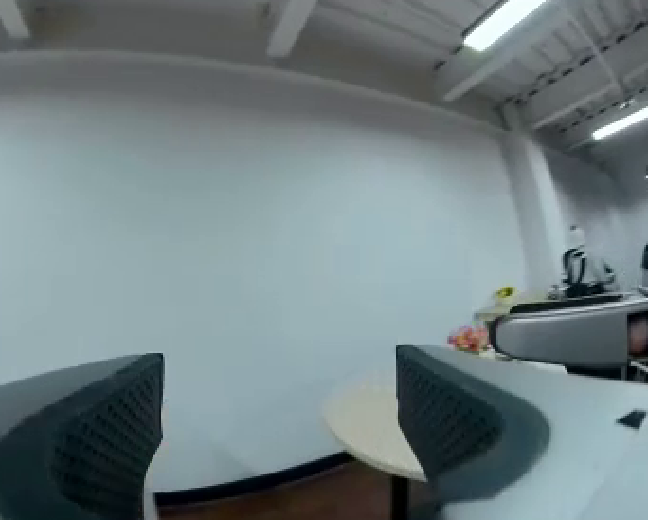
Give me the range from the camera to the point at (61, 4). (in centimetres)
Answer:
85.7 cm
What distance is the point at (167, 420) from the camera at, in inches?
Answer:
49.7 in
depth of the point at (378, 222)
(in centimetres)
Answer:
195.8 cm
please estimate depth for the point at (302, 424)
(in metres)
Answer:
1.607 m
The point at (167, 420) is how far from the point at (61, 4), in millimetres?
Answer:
2517 mm
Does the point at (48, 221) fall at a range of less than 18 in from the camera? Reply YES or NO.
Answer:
NO
